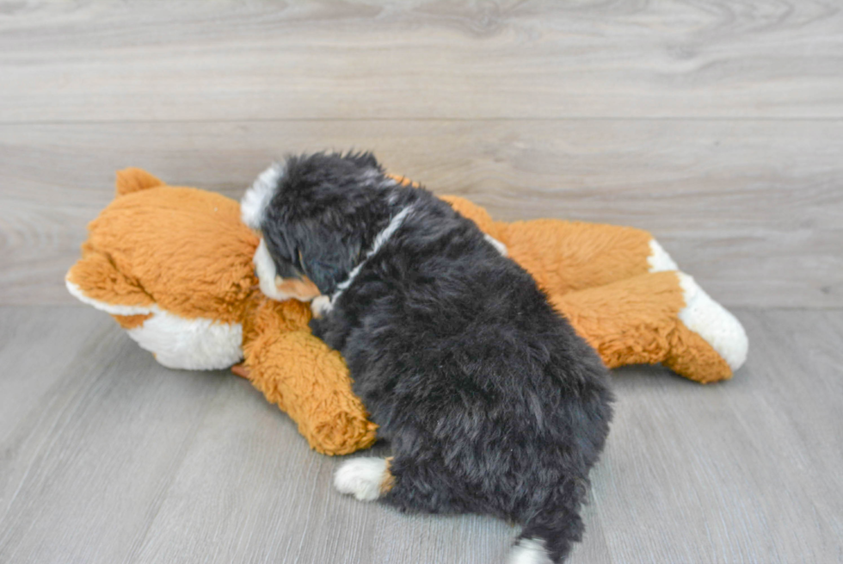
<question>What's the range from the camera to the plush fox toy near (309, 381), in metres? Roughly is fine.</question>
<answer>0.57 metres</answer>
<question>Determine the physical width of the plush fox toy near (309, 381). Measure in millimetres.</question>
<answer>216 millimetres</answer>
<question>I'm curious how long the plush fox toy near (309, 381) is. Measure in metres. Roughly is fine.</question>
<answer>0.54 metres</answer>
